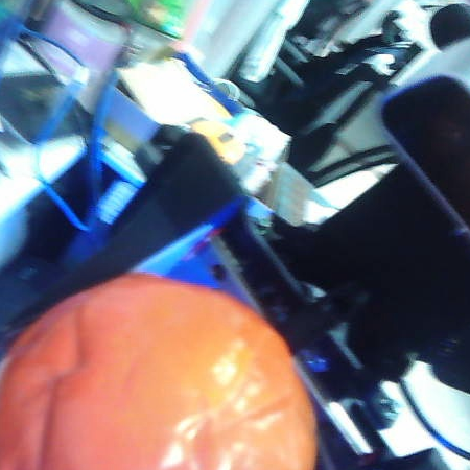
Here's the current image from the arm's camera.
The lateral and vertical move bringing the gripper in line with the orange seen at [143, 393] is 0.4 cm to the right and 2.0 cm up.
